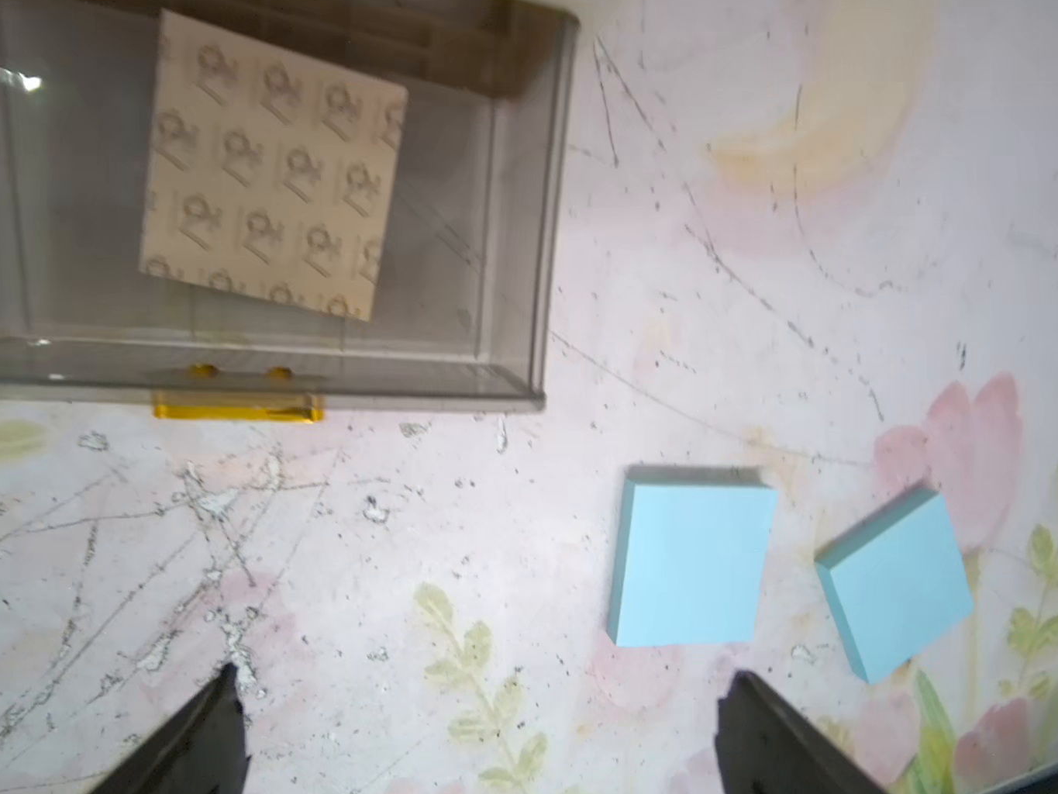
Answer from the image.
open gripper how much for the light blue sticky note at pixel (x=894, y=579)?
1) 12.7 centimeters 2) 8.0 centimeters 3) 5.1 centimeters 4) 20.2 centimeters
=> 2
